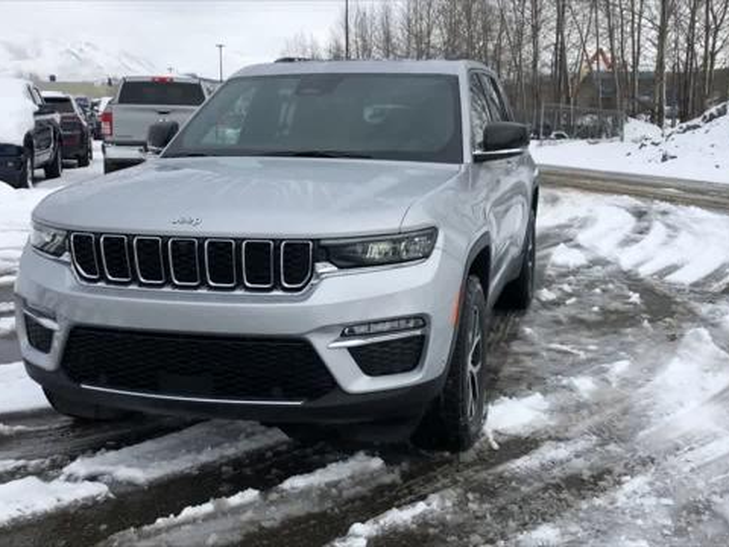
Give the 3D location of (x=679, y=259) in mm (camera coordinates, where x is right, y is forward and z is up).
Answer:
(3272, 9160, 150)

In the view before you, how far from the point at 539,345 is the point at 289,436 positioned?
2.29m

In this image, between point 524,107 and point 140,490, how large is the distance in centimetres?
5162

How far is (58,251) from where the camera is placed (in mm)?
3584

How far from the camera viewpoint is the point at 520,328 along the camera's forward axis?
20.6ft

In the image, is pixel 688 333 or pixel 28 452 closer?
pixel 28 452

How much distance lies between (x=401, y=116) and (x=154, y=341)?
2.07 meters

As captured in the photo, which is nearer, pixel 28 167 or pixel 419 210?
pixel 419 210

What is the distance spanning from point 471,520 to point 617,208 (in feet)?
35.0

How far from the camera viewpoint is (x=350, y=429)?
3.55 m

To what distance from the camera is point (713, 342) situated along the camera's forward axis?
5942 mm

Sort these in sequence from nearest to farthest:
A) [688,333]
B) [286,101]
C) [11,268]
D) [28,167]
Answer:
1. [286,101]
2. [688,333]
3. [11,268]
4. [28,167]

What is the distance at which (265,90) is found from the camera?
5170 millimetres

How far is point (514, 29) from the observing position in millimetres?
52218

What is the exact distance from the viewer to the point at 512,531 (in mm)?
3328

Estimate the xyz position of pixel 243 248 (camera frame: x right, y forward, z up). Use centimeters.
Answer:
(-44, 321, 9)

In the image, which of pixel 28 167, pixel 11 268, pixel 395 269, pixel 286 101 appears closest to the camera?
pixel 395 269

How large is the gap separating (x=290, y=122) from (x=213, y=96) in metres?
0.76

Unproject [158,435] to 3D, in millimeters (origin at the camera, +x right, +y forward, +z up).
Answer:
(-987, 4223, -776)

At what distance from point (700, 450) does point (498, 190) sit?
176 centimetres

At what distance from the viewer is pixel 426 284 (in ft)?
10.9

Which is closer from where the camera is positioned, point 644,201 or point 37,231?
point 37,231

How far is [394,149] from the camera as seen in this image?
4.51 metres
